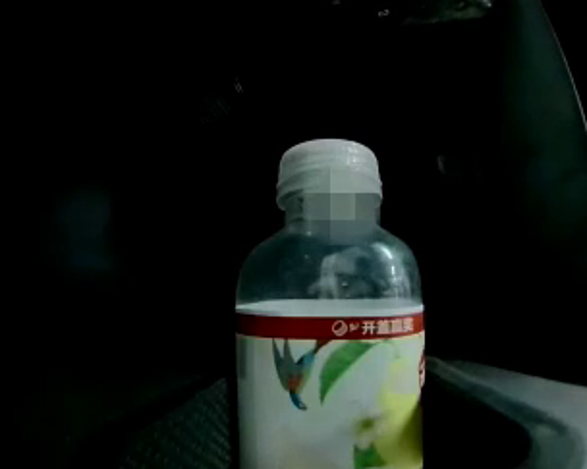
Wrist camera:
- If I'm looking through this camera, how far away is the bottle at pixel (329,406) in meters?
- 0.068 meters
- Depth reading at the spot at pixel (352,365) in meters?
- 0.067 meters
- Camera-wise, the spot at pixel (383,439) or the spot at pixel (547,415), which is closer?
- the spot at pixel (547,415)
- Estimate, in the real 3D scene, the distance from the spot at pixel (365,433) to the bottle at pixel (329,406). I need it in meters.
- 0.013 meters
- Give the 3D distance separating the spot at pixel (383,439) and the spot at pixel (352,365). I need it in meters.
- 0.024 meters
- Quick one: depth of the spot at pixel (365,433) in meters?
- 0.067 meters
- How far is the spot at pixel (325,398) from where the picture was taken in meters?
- 0.068 meters
